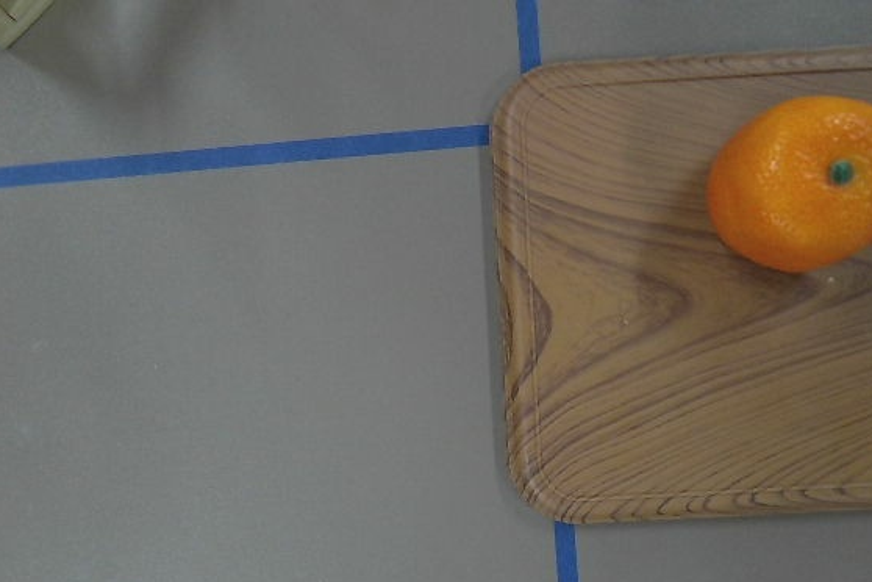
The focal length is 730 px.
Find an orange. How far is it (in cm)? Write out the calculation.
Pixel: (808, 183)
Opposite edges: (770, 110), (844, 257)
Size in pixels = √((844 − 770)² + (257 − 110)²) = 165 px
Physical size ≈ 6.7 cm
Depth = focal length × physical size / size in pixels = 730 × 6.7 / 165 = 29.6 cm
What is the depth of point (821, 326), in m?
0.339
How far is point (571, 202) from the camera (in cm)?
34.0
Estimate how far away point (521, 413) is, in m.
0.344
